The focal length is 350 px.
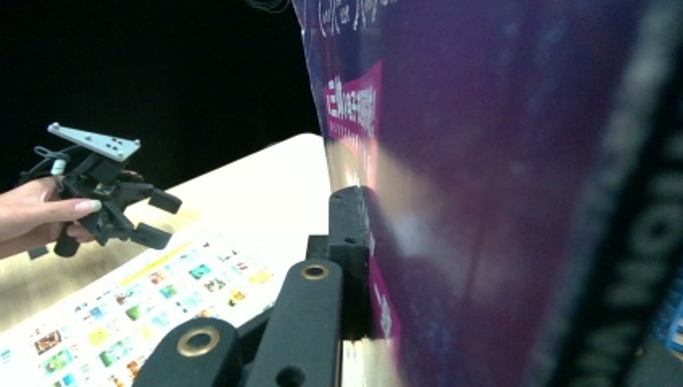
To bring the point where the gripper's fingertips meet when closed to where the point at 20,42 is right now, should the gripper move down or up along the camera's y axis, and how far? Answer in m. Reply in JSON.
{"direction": "up", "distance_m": 0.435}

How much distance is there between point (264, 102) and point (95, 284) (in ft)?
4.672

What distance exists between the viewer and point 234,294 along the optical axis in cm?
37.0

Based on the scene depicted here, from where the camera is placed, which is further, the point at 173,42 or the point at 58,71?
the point at 173,42

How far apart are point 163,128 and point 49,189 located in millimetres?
1119

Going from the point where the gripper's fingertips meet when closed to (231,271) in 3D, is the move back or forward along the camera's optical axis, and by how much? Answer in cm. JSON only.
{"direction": "forward", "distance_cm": 28.7}

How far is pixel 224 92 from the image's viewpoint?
1.530m

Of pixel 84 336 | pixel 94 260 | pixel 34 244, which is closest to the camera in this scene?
pixel 84 336

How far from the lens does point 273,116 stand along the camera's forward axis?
1784 millimetres

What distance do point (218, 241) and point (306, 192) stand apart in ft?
0.564

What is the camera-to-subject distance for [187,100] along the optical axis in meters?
1.422

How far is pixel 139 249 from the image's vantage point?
478 mm

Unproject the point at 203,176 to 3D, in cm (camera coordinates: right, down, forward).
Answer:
(-25.6, -3.1, 65.5)

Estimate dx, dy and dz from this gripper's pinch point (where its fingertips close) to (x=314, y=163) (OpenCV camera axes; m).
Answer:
(-0.057, -0.063, 0.551)

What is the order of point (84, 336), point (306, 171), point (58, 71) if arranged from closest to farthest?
point (84, 336), point (306, 171), point (58, 71)

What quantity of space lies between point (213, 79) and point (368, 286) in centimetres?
155.7

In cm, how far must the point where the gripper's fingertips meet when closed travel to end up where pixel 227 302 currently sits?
29.7

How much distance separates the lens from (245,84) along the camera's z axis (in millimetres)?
1591

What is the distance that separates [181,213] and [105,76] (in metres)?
0.937

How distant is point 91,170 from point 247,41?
1291mm

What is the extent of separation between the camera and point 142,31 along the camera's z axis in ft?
3.951

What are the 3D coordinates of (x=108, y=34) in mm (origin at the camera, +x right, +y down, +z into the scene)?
(-759, -520, 1137)

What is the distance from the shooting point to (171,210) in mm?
498

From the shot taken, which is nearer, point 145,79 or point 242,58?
point 145,79

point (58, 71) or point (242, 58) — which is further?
point (242, 58)

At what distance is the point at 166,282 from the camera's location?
1.287ft

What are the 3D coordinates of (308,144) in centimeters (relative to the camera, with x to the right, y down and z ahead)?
(-6.8, -10.4, 74.1)
